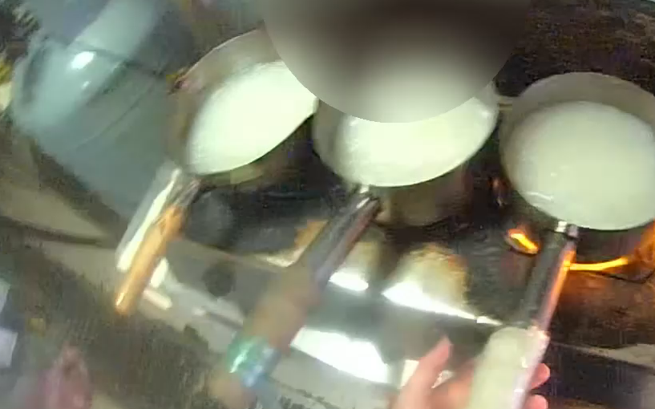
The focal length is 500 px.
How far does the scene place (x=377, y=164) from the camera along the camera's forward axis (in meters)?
0.50

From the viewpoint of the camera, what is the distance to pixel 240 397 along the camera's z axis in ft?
1.24

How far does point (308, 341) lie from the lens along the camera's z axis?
0.75m

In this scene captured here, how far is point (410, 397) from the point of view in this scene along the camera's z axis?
35.7cm

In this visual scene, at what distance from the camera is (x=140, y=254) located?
0.52 meters

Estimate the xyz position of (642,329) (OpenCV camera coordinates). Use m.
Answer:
(0.323, 0.125, 0.426)

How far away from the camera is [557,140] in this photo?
0.47 metres

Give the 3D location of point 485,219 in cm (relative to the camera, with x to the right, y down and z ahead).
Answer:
(17.1, 1.5, 52.2)

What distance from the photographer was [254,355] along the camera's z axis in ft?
1.29

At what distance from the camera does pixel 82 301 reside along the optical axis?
1.81 metres

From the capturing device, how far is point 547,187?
0.47m

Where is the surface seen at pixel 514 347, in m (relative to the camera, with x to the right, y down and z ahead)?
(0.141, 0.109, 0.348)
